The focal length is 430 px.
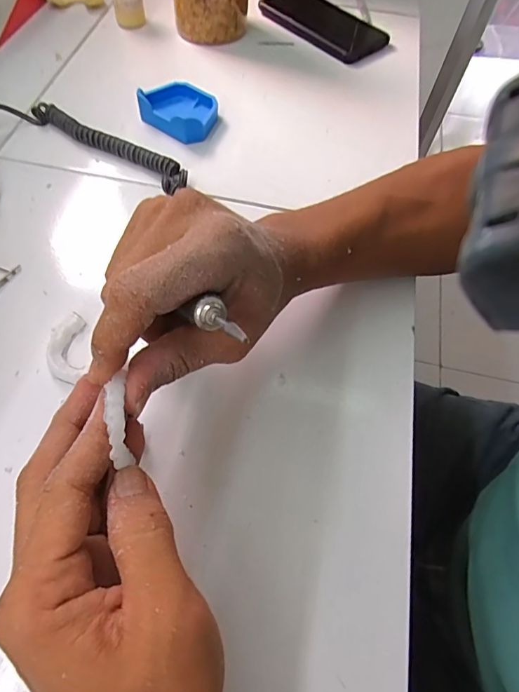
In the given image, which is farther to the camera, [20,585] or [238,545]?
[238,545]

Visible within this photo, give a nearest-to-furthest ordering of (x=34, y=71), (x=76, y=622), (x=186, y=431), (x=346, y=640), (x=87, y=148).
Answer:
(x=76, y=622) → (x=346, y=640) → (x=186, y=431) → (x=87, y=148) → (x=34, y=71)

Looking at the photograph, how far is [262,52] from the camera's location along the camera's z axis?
518 millimetres

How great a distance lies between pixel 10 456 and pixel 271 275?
202mm

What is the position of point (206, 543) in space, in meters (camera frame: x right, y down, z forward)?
(-0.032, 0.115, 0.254)

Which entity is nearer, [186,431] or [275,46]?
[186,431]

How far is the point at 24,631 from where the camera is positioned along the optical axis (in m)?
0.147

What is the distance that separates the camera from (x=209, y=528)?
0.844 ft

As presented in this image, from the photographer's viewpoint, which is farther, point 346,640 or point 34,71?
point 34,71

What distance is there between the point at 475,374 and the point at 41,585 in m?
1.302

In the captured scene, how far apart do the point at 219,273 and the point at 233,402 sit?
0.130 metres

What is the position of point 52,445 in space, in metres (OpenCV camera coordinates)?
(-0.097, 0.047, 0.197)

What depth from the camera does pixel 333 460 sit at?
284mm

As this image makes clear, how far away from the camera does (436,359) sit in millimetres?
1266

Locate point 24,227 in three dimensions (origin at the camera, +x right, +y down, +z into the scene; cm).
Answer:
(-20.0, -10.1, 35.4)

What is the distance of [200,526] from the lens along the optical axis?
0.257m

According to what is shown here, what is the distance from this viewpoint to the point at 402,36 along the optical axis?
20.98 inches

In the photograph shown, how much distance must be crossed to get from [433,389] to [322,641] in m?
0.422

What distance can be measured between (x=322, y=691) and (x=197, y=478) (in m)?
0.126

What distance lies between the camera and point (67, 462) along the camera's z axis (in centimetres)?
17.7

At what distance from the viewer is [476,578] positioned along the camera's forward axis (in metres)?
0.383

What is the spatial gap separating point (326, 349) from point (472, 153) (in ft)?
0.618

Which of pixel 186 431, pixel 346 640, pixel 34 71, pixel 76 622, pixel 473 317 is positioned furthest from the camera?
pixel 473 317
